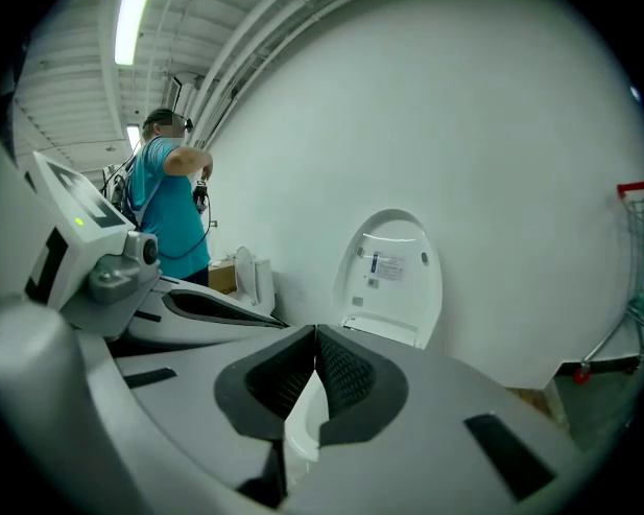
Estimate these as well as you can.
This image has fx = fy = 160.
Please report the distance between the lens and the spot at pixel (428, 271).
53.0 cm

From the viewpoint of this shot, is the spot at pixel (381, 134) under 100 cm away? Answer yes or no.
Yes

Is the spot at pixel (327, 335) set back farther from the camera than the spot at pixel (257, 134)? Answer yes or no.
No

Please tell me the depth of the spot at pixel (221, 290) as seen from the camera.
126.9 cm

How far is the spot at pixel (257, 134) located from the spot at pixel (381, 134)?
128.2 cm

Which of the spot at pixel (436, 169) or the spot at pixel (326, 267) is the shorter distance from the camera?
The spot at pixel (436, 169)

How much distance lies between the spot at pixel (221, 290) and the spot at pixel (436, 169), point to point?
168.6 cm

